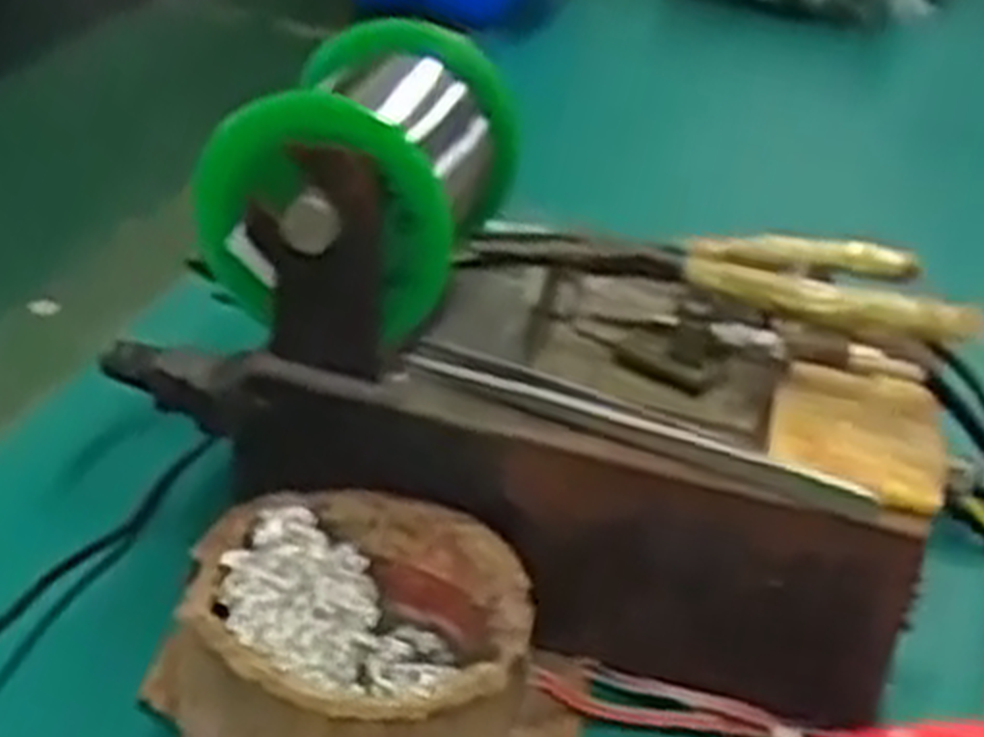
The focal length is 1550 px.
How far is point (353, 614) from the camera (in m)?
0.364
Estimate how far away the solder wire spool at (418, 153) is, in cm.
42.3
